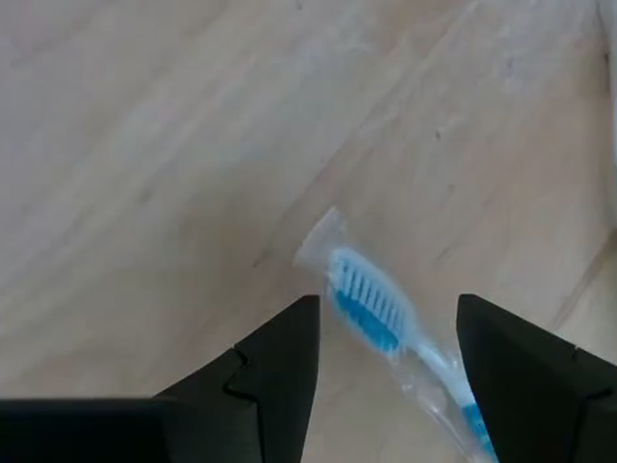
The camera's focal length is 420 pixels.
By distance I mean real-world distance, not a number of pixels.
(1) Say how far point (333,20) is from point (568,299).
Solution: 0.119 metres.
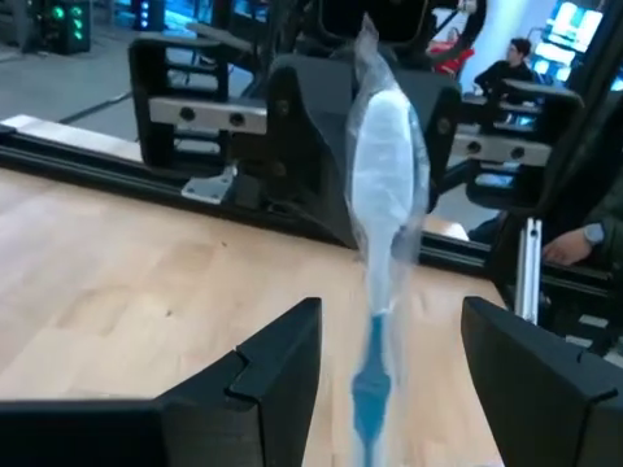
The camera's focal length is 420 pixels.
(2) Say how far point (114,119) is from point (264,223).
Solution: 3.059 metres.
